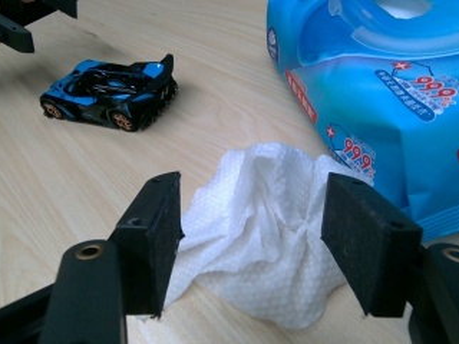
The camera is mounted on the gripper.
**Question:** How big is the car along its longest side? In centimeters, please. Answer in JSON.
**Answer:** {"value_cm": 12.9}

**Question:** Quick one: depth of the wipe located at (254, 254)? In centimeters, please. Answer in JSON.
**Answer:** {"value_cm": 14.9}

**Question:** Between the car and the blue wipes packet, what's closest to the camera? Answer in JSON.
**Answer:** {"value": "blue wipes packet"}

